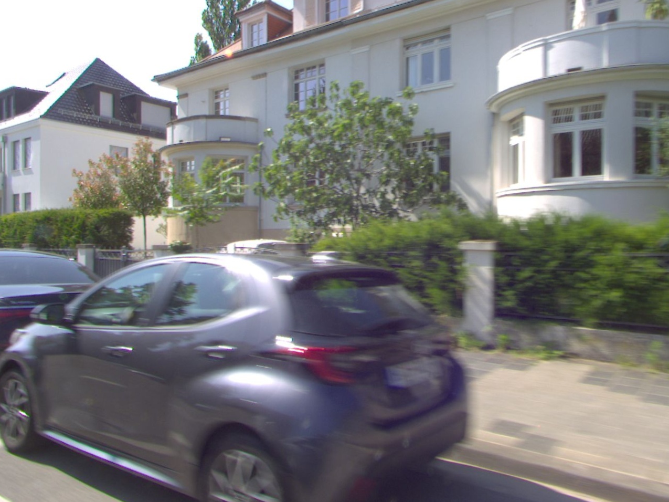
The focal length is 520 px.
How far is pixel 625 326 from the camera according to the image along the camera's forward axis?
580 cm

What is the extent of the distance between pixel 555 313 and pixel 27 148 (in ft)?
106

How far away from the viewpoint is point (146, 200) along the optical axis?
1668cm

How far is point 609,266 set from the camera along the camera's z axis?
5.83 metres

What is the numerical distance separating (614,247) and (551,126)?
6414 millimetres

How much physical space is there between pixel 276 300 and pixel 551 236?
4.94 metres

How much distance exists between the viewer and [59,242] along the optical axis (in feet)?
50.1

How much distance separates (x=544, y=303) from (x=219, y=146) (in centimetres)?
1533

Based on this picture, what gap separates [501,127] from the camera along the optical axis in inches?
527

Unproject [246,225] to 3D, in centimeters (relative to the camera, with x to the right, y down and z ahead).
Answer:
(-322, -95, 1967)

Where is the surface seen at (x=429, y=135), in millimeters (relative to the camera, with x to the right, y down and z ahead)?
(2723, -3150, 14384)

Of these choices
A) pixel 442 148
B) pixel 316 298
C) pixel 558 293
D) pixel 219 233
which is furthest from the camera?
pixel 219 233

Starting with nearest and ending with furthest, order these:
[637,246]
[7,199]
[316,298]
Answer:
[316,298] < [637,246] < [7,199]

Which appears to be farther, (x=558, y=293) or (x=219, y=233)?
(x=219, y=233)

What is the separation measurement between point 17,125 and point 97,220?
22.0 meters

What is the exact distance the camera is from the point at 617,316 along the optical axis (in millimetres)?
5856

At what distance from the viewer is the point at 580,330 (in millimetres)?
6039

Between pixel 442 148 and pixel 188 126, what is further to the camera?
pixel 188 126

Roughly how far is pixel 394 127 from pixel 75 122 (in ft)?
80.3

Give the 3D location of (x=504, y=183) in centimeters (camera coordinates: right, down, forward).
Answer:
(453, -172, 1329)

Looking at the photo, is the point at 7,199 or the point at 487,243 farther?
the point at 7,199

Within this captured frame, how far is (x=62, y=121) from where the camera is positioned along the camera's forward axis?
30.2 meters

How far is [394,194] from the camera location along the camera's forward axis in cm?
1531
